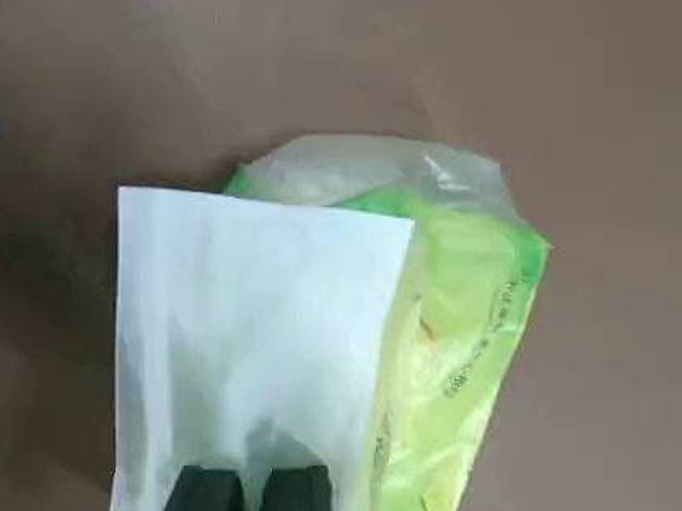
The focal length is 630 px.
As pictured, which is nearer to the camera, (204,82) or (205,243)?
(205,243)

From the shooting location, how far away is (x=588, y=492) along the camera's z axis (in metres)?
0.289

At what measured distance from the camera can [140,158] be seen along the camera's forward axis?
0.563 ft

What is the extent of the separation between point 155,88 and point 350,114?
5.7cm

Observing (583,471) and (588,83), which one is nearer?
(588,83)

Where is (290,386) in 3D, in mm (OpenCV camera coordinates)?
(-12, 31, 146)

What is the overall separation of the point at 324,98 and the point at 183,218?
0.212ft

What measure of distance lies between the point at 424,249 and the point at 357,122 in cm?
5.4

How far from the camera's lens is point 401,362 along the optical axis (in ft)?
0.529

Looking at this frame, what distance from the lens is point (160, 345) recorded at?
0.145m

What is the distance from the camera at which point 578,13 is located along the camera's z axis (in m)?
0.209

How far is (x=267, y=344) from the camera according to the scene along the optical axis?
0.145m

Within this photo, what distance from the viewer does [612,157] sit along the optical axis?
23.3cm

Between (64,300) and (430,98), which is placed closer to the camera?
(64,300)

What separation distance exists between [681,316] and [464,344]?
151 mm

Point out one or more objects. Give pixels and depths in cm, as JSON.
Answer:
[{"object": "white tissue", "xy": [251, 345], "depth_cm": 14.4}]

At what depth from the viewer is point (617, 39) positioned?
0.218m

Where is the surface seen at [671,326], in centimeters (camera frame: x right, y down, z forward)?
(13.9, 3.0, 27.3)
